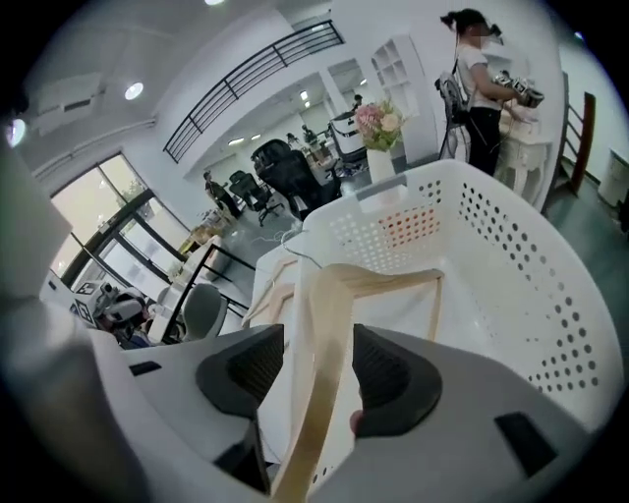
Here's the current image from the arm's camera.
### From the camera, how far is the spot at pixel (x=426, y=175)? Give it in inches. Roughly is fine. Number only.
7

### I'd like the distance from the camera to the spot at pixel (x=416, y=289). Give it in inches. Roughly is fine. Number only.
10

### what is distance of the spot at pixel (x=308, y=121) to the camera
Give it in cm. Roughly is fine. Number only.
354

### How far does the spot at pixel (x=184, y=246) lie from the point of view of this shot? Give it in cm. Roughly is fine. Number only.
365

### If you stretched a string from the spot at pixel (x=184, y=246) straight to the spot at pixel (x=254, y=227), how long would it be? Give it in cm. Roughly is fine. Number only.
267

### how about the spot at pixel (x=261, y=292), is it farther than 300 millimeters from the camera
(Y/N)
Y

